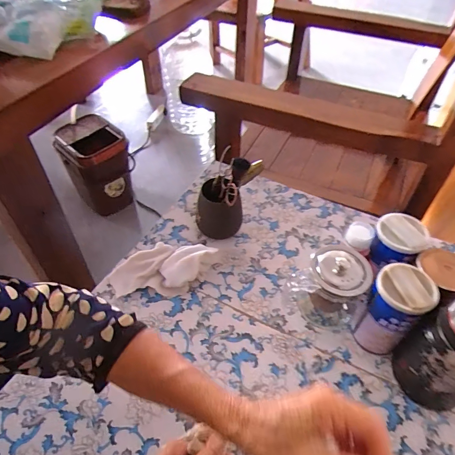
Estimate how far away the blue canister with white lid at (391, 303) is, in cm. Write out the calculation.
Opposite edges: (355, 341), (424, 272)
Actual size ≈ 12.5 cm
Apparent size = √((424 − 355)² + (341 − 272)²) = 98 px
Focal length ≈ 360 px
Distance = focal length × actual size / apparent size = 360 × 12.5 / 98 = 45.9 cm
